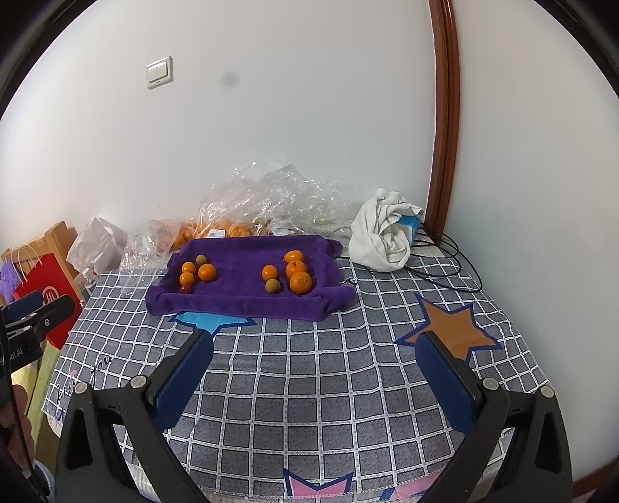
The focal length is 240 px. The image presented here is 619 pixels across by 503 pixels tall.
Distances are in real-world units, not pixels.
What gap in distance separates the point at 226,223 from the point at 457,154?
0.68 metres

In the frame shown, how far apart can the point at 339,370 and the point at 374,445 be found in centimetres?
12.3

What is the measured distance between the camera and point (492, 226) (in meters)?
0.44

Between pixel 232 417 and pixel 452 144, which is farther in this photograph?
pixel 452 144

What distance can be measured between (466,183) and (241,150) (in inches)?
24.40

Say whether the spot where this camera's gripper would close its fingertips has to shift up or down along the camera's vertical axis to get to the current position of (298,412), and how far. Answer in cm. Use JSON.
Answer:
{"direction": "down", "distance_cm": 15.3}

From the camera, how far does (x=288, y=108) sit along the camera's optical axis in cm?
52.5

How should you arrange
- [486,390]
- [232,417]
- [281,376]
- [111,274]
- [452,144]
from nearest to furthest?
[486,390], [232,417], [281,376], [111,274], [452,144]

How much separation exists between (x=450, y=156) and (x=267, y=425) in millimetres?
742

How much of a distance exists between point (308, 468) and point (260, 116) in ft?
2.36

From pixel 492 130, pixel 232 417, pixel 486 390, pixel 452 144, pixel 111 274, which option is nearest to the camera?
pixel 486 390

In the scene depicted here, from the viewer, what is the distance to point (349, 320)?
15.27 inches

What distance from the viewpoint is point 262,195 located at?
0.62 m

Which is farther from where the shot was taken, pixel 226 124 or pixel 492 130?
pixel 226 124

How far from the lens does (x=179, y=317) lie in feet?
1.28

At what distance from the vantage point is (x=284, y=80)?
477 millimetres

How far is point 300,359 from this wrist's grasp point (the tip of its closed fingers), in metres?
0.23

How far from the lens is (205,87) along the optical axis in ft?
1.51

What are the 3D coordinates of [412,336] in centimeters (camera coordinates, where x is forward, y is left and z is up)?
(34.7, -15.7, -11.6)

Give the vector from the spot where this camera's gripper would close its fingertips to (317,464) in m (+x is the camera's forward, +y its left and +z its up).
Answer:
(0.075, -0.003, -0.198)

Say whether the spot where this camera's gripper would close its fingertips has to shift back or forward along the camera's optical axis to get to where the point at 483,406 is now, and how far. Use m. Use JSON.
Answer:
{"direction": "back", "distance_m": 0.075}

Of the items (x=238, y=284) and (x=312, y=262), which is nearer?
(x=238, y=284)

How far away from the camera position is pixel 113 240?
59.0 centimetres

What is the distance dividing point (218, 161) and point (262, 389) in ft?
1.91

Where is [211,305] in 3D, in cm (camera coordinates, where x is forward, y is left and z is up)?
(39.2, 18.2, -7.4)

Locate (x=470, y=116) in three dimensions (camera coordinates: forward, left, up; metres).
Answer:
(0.430, -0.406, 0.382)

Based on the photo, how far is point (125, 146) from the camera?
507 millimetres
